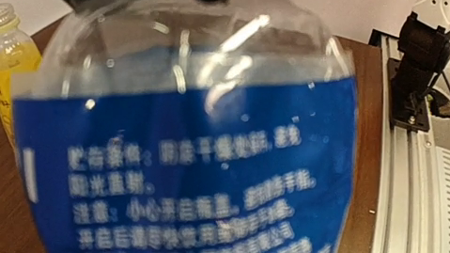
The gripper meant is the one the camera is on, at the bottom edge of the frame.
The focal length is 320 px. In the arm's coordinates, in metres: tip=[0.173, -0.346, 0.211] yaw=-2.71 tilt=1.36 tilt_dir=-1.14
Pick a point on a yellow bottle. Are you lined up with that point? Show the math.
Yellow bottle: at (13, 54)
Where the gripper would land if lowered vertically: (214, 252)
Gap right in the picture ≈ -0.161 m
Gap up in the picture ≈ 0.148 m
Picture right, in the arm's axes = (cos(yaw), sin(yaw)) = (cos(-2.71), sin(-2.71)) = (-0.908, -0.418)
Picture up, in the arm's axes = (-sin(yaw), cos(yaw)) = (0.418, -0.908)
Move = gap right × picture right + gap up × picture up = -0.161 × (-0.908, -0.418) + 0.148 × (0.418, -0.908) = (0.208, -0.067) m
Goal = tip + move = (0.173, -0.346) + (0.208, -0.067) = (0.381, -0.413) m
Distance to move = √(0.208² + (-0.067)²) = 0.219 m
Lined up (within 0.02 m)? 0.219 ≥ 0.02, so no
